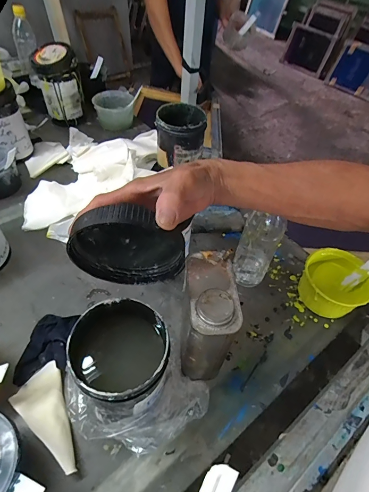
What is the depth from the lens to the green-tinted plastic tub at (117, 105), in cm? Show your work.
Edges: (91, 99), (137, 99)
Real size parallel to the image plane: about 12.9 cm
Apparent size = 137 - 91 = 46 px
Focal length: about 300 px
Distance = focal length * real size / apparent size = 300 * 12.9 / 46 = 84.1 cm
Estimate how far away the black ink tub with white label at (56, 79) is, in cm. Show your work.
Edges: (47, 43), (75, 124)
Real size parallel to the image plane: about 22.7 cm
Apparent size = sqrt((75 - 47)^2 + (124 - 43)^2) = 86 px
Distance = focal length * real size / apparent size = 300 * 22.7 / 86 = 79.2 cm
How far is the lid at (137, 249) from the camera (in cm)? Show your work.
Edges: (66, 243), (184, 243)
Real size parallel to the image plane: about 11.5 cm
Apparent size = 184 - 66 = 118 px
Distance = focal length * real size / apparent size = 300 * 11.5 / 118 = 29.2 cm
